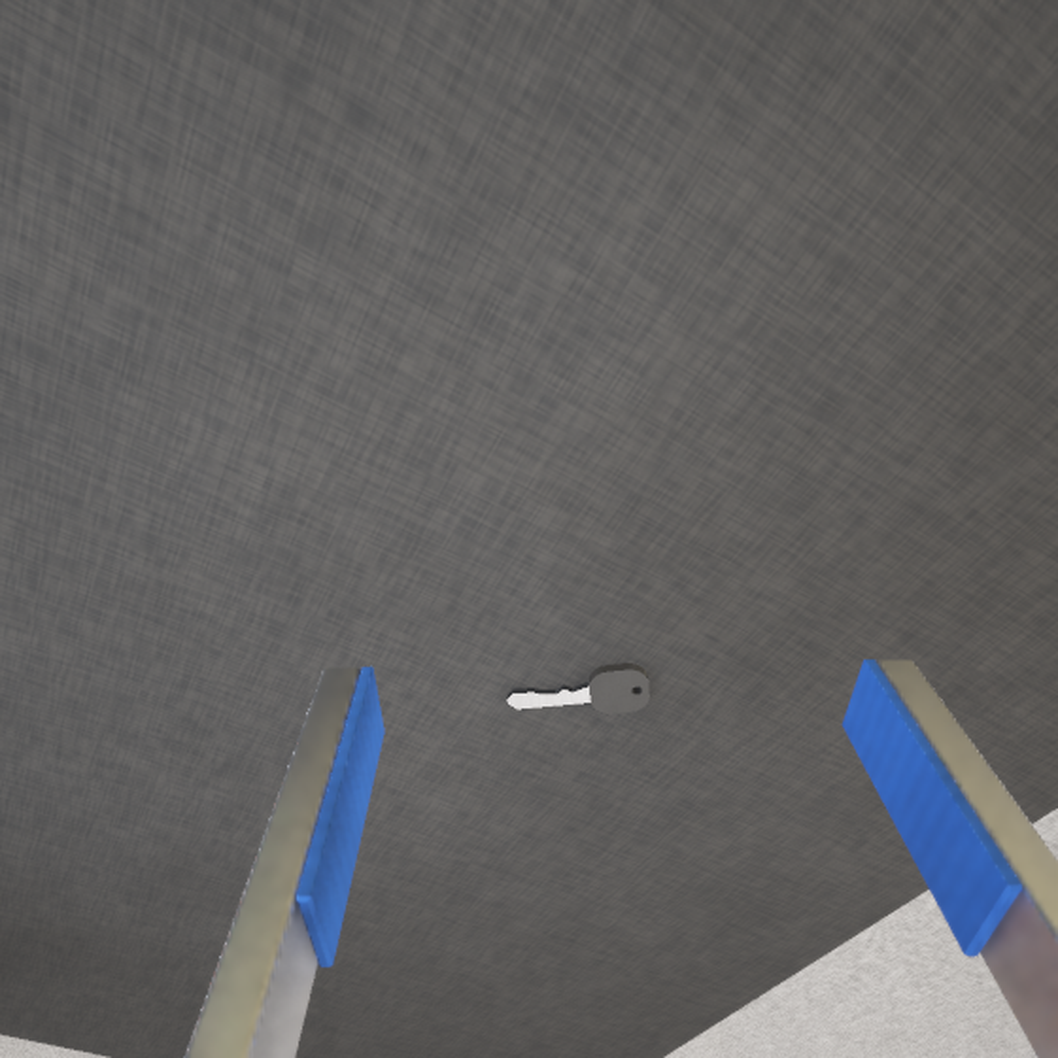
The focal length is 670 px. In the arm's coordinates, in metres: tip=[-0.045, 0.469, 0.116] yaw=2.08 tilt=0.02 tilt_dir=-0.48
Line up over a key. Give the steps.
Key: at (597, 690)
Spot straight below the gripper: (580, 447)
Error right in the image ≈ 0.009 m
Error up in the image ≈ -0.094 m
Image right, in the arm's axes = (cos(yaw), sin(yaw)) = (cos(2.08), sin(2.08)) = (-0.487, 0.873)
Image up, in the arm's axes = (-sin(yaw), cos(yaw)) = (-0.873, -0.487)
Move = error right · image right + error up · image up = 0.009 · (-0.487, 0.873) + (-0.094) · (-0.873, -0.487) = (0.078, 0.054) m
New position = tip + move = (-0.045, 0.469) + (0.078, 0.054) = (0.033, 0.523) m
Distance to move = √(0.078² + 0.054²) = 0.095 m
Lined up already (within 0.02 m)? 0.095 ≥ 0.02, so no
